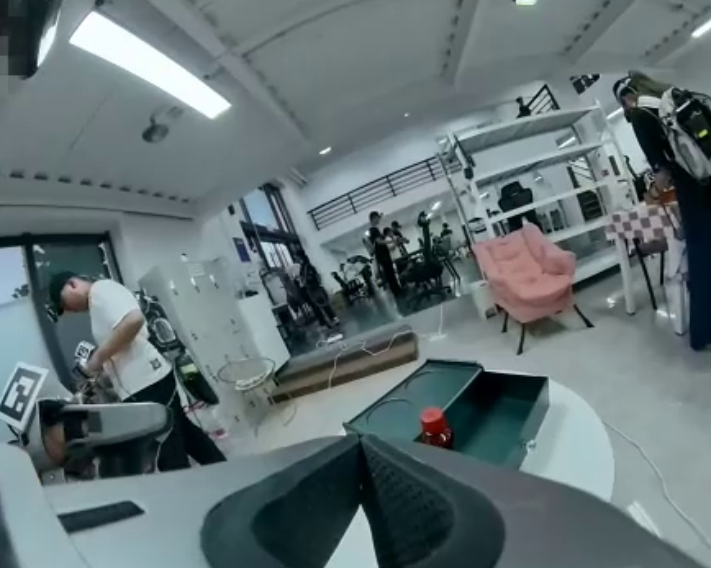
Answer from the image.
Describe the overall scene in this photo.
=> This is a bright, tilted wide-angle view of a large indoor workspace with white walls, shelving and a pale floor. In front of the gripper is a round white table holding an open dark green box and a small red-topped bottle, with a pink armchair beyond it. Several people are standing around the room, including one in a white T-shirt on the left and one wearing a backpack on the right.
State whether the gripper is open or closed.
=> The gripper looks closed, with its two fingertips meeting.
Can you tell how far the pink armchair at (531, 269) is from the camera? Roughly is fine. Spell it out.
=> One hundred eighty-five centimetres
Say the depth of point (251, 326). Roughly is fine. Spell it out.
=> Three hundred one centimetres
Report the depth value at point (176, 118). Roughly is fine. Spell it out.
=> One hundred seventy-eight centimetres
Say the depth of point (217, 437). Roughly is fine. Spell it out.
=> One hundred eighty-three centimetres
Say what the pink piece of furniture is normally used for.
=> Sitting on
